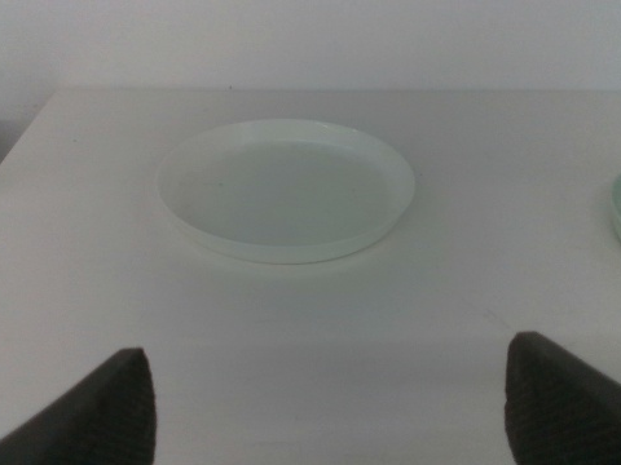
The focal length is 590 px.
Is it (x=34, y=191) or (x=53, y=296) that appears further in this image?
(x=34, y=191)

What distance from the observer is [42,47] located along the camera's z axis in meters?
0.57

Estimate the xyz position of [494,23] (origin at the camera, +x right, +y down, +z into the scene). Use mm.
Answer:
(185, -209, 588)

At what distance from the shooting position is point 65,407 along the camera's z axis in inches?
3.61

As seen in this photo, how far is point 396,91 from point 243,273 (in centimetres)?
33.9

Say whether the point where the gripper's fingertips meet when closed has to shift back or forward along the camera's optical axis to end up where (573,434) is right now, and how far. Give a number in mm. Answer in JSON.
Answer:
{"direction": "back", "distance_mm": 27}

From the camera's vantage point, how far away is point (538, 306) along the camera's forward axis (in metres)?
0.34

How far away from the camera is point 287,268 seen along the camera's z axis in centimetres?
36.6

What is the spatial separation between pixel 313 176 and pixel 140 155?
0.479 feet

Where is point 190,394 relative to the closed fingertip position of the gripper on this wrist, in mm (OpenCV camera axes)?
(-63, 48, 166)

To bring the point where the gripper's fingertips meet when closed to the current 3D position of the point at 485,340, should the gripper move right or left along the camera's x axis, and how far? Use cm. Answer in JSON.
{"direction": "right", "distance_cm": 9.0}

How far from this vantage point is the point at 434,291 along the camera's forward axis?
35.1 centimetres

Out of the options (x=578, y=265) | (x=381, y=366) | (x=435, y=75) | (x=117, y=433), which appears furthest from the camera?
(x=435, y=75)

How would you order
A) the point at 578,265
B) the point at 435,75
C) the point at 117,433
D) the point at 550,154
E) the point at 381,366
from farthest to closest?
the point at 435,75, the point at 550,154, the point at 578,265, the point at 381,366, the point at 117,433

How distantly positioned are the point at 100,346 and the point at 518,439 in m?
0.25

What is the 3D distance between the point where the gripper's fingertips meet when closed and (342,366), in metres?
0.19

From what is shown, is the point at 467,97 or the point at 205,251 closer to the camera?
the point at 205,251

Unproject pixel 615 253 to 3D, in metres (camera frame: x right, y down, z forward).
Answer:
(0.200, 0.014, 0.384)

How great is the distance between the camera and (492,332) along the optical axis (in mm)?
323

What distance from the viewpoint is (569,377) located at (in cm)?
9.4

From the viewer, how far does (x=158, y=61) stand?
1.926 ft

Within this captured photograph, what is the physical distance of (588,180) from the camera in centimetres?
46.5

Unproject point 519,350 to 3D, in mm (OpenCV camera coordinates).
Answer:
(39, 22, 110)

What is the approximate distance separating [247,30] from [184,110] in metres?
0.10

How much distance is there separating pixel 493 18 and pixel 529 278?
33.3cm

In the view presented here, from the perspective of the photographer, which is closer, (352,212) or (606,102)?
(352,212)

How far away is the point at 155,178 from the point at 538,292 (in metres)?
0.27
